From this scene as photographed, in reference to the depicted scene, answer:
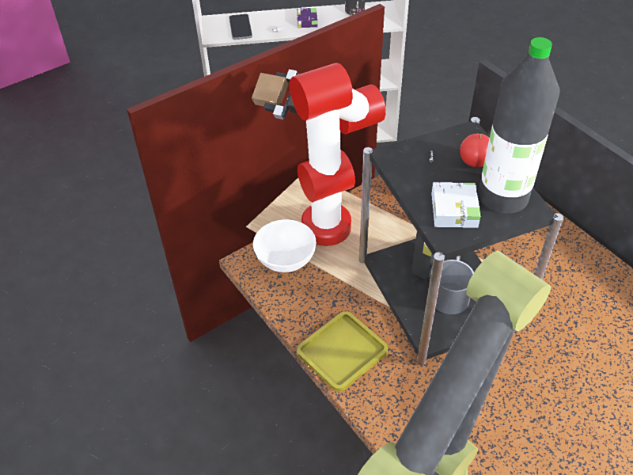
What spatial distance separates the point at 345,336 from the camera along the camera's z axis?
1.477 meters

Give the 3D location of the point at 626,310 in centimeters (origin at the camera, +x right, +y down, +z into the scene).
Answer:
(64.1, 15.2, 151.2)

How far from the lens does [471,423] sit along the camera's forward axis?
3.643ft

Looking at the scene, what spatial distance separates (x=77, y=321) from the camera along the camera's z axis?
2.393m

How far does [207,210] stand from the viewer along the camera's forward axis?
1.994 metres

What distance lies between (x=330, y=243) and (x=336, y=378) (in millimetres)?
339

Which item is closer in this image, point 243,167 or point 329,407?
point 243,167

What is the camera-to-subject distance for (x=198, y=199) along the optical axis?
1947mm

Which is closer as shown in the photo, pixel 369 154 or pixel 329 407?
pixel 369 154

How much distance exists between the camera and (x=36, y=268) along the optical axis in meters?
2.545

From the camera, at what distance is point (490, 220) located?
1.248 metres

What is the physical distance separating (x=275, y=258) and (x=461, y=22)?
233.4 centimetres

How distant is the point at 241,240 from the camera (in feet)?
7.107

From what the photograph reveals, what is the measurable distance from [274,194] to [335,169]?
2.095 feet

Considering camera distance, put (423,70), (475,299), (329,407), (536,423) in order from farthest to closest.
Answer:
(423,70), (329,407), (536,423), (475,299)

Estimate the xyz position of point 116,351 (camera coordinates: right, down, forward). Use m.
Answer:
(-0.634, 0.360, 2.316)

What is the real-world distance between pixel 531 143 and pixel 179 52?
8.390 ft

